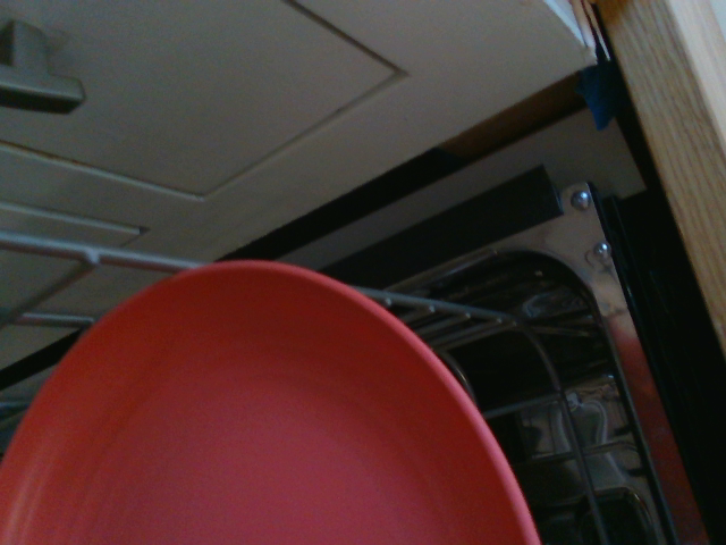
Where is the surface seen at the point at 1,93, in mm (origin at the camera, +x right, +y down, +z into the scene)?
(-107, -51, 205)

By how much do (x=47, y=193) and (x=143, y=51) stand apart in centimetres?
11.4

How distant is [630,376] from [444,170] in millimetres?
151

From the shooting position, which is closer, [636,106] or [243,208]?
[636,106]

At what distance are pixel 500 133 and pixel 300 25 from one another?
158 mm

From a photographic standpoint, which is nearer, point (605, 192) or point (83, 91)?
point (83, 91)

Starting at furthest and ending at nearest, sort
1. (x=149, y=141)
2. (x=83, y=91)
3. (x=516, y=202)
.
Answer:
1. (x=516, y=202)
2. (x=149, y=141)
3. (x=83, y=91)

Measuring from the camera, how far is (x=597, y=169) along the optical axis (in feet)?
1.159

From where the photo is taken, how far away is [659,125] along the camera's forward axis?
293 mm

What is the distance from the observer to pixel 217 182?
34.5 cm

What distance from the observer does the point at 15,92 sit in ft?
0.679

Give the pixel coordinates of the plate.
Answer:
(250, 430)

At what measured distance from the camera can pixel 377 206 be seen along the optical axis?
1.399ft

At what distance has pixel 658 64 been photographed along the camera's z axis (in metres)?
0.289

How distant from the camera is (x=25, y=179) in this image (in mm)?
305

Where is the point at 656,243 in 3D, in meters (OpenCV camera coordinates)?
(0.144, -0.011, 0.342)

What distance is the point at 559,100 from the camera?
1.143 feet

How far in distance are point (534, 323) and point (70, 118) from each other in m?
0.260
